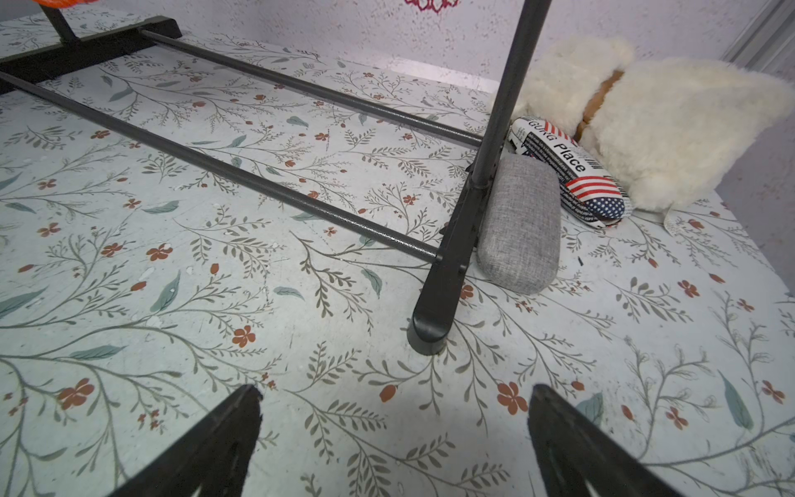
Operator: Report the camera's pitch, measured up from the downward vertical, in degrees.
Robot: 40°
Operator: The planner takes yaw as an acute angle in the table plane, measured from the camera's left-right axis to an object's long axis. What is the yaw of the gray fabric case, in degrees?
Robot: 68°
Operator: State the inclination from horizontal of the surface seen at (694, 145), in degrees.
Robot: 59°
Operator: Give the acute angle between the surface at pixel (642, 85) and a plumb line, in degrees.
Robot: 53°
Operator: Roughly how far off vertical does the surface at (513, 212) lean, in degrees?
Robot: 82°
